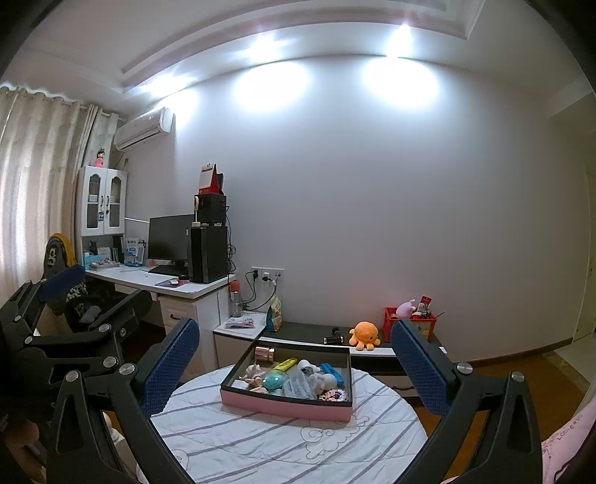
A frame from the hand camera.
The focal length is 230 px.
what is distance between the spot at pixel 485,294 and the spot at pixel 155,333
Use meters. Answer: approx 3.035 m
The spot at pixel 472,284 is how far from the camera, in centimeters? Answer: Roughly 130.3 cm from the viewpoint.
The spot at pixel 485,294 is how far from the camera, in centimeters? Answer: Roughly 127.7 cm.
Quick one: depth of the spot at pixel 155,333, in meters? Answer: I'd say 1.977 m.
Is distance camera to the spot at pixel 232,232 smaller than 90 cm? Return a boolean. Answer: False
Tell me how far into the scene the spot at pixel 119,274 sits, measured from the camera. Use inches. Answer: Estimated at 59.9 in.
